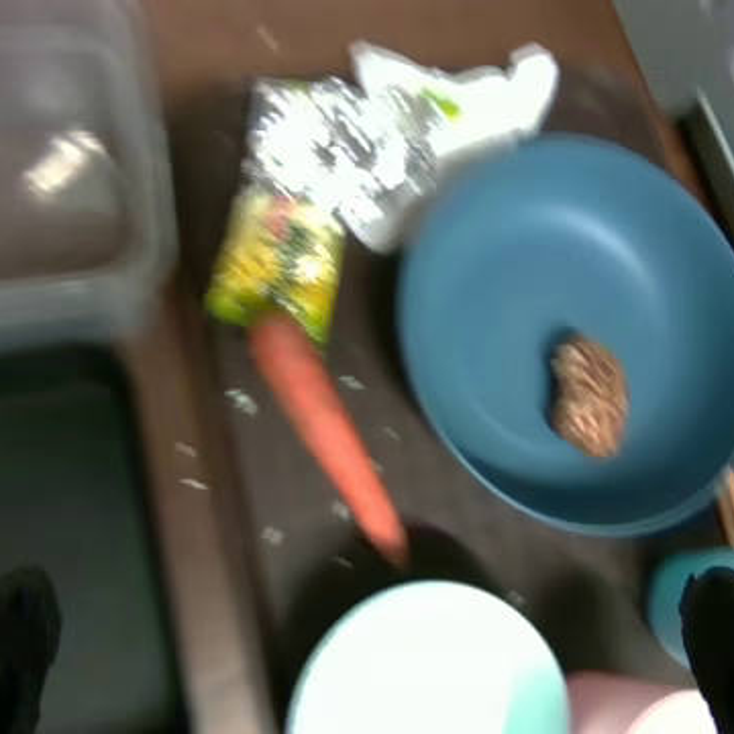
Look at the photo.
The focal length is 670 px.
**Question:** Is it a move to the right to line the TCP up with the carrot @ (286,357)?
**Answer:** No.

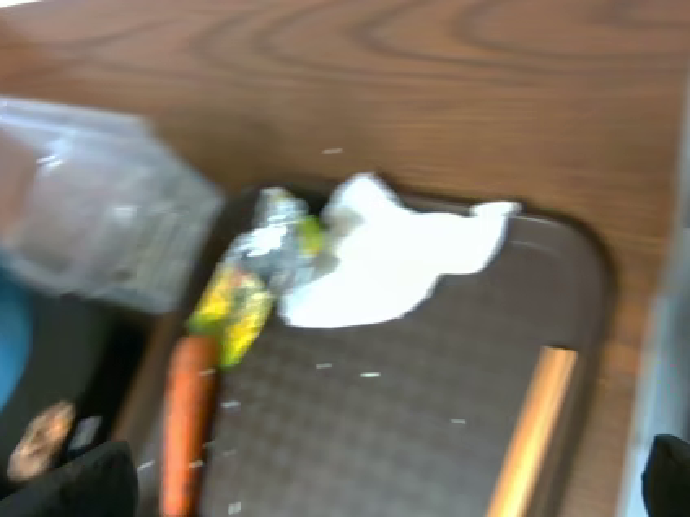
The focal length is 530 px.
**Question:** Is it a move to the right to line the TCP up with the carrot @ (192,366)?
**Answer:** No.

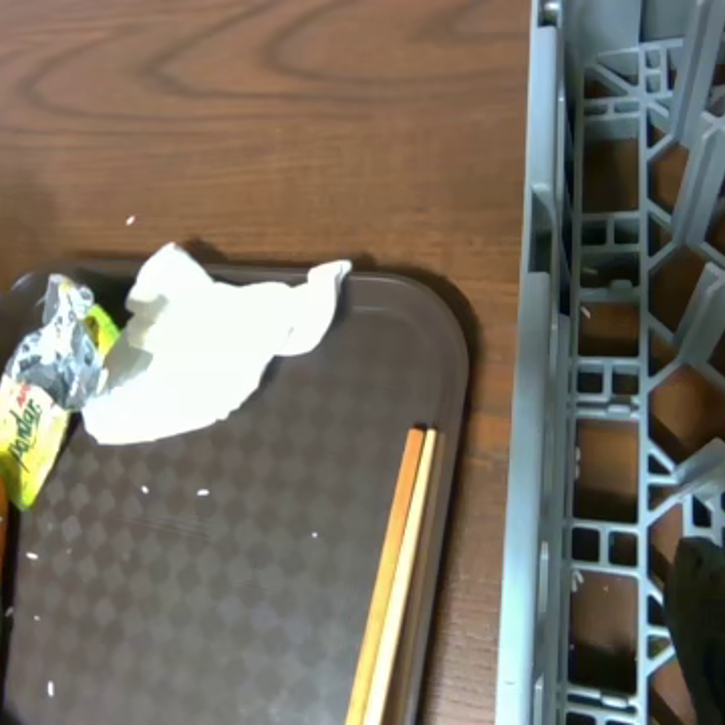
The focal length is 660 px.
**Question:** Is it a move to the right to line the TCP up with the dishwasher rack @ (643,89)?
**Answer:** Yes.

